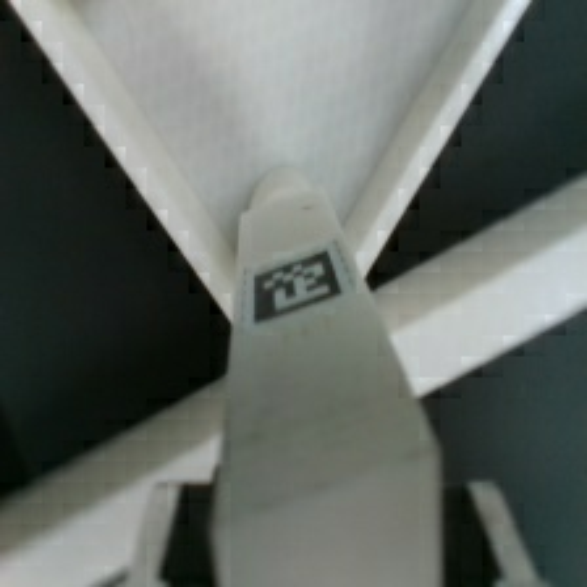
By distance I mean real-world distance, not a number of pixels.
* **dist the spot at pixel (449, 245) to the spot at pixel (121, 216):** 15 cm
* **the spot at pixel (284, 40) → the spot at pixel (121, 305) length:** 10 cm
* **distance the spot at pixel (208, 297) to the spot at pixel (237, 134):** 4 cm
